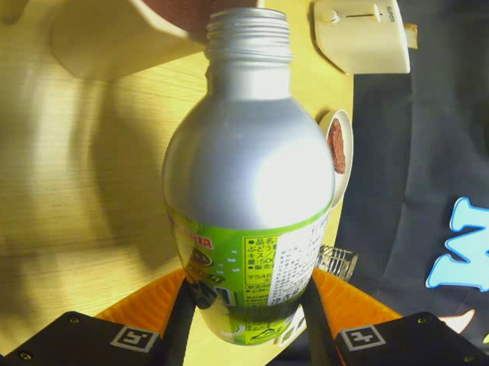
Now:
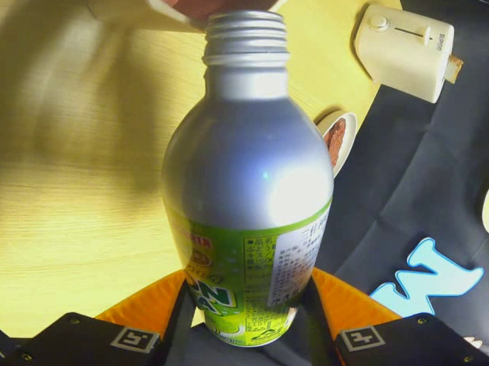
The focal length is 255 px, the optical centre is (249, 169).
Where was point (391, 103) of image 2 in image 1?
[371, 88]
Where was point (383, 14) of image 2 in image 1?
[330, 7]
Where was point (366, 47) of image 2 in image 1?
[329, 44]
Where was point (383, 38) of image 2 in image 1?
[340, 29]
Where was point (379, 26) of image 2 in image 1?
[332, 19]
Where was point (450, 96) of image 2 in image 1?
[419, 62]
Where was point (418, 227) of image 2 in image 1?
[446, 193]
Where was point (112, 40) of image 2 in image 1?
[94, 97]
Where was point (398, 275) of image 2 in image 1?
[449, 243]
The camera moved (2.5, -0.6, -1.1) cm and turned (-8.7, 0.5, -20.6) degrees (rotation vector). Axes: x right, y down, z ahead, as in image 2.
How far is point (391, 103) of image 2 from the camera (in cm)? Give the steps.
Match in image 1: (371, 88)
Lens distortion: too large to triangulate
Depth by eye ~ 64.1 cm
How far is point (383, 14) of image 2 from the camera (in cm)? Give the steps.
Match in image 1: (330, 7)
Lens distortion: too large to triangulate
Depth by eye ~ 31.2 cm
